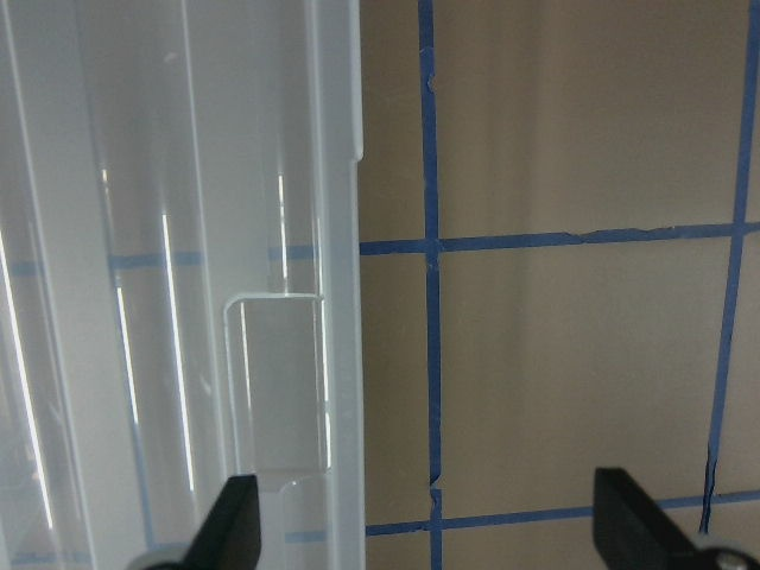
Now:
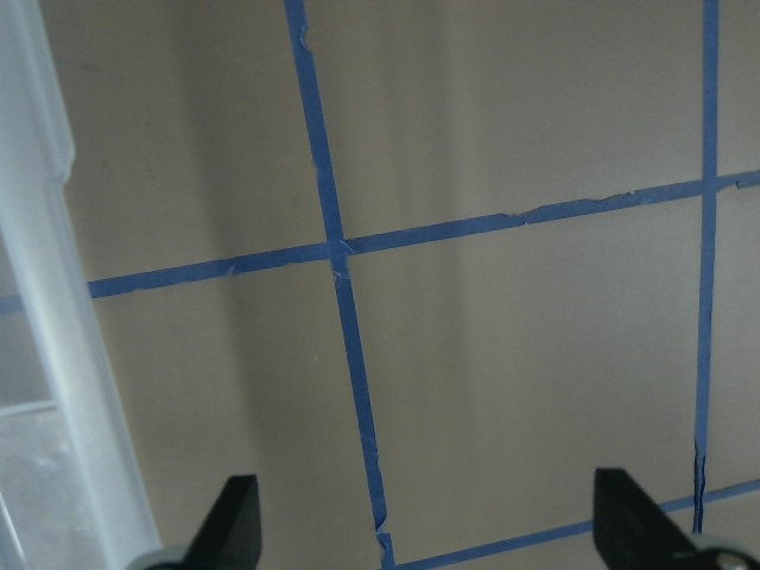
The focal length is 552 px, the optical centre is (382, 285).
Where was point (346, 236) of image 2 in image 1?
[440, 236]
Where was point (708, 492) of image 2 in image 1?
[716, 494]
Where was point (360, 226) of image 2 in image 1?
[452, 229]
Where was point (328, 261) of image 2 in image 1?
[424, 254]
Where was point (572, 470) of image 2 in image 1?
[600, 457]
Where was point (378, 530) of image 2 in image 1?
[431, 485]
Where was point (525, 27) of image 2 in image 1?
[600, 89]
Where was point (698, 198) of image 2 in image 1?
[728, 239]
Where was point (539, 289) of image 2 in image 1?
[589, 297]
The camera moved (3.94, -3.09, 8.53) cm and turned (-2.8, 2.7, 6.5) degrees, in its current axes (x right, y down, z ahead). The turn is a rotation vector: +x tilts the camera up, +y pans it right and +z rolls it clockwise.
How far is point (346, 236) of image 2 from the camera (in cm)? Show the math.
Same point in image 1: (440, 236)
Lens distortion: small
Corrected for the turn = (440, 236) rotated by (2.8, -2.7, -6.5) degrees = (407, 204)
Parallax in x = 407 - 346 = 61 px
Pixels from centre = 407 - 382 = 25 px
Depth = (focal length * move right - pixels from centre * move ahead) / parallax = (552 * 3.94 - 25 * 8.53) / 61 = (2174.88 - 213.25) / 61 = 1961.63 / 61 = 32.2 cm
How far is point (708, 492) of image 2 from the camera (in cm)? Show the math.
Same point in image 1: (716, 494)
Lens distortion: small
Corrected for the turn = (716, 494) rotated by (2.8, -2.7, -6.5) degrees = (696, 423)
Parallax in y = 423 - 492 = -69 px
Pixels from centre = 423 - 285 = 138 px
Depth = (focal length * move down - pixels from centre * move ahead) / parallax = (552 * (-3.09) - 138 * 8.53) / (-69) = (-1705.68 - 1177.14) / (-69) = -2882.82 / (-69) = 41.8 cm
